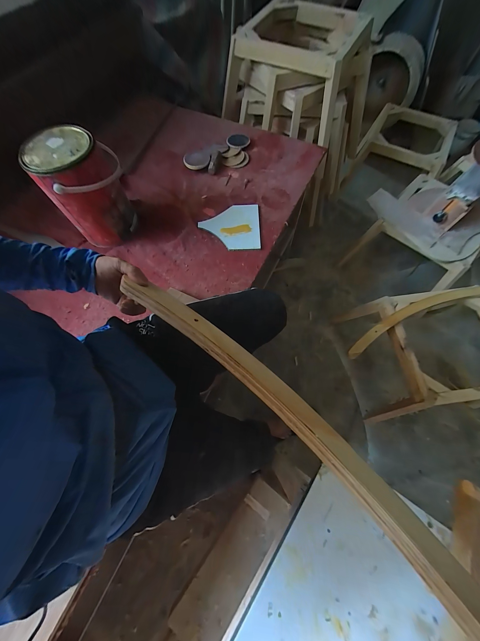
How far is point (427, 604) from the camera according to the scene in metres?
0.363

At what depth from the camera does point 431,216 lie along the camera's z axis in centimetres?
116.7

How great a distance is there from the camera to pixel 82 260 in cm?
40.6

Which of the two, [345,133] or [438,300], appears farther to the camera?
[345,133]

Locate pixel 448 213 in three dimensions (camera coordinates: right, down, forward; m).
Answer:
(1.002, -0.513, 1.110)

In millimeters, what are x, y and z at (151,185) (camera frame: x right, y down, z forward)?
(-304, -465, 795)

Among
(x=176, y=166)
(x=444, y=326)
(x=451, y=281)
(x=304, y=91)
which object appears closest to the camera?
(x=176, y=166)

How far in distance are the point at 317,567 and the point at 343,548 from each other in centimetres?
5.4

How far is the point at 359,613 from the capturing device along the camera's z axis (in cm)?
36.2

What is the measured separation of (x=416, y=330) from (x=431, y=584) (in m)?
1.664

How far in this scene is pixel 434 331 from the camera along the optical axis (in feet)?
4.892

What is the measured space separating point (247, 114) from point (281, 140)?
36.7 cm

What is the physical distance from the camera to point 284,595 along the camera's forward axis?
36.9 centimetres

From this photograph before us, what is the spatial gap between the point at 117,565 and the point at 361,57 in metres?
2.492

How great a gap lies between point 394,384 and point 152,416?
125.0 centimetres

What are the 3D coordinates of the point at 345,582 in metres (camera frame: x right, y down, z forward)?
(0.170, 0.423, 0.374)

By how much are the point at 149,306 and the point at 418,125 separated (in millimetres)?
2493

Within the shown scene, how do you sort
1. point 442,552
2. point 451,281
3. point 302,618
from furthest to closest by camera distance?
point 451,281, point 302,618, point 442,552

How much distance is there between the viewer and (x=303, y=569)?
37.6 cm

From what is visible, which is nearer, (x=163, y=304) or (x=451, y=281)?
(x=163, y=304)

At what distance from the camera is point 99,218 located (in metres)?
0.634

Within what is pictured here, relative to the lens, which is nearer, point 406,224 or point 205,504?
point 205,504

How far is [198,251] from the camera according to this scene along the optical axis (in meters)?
0.707
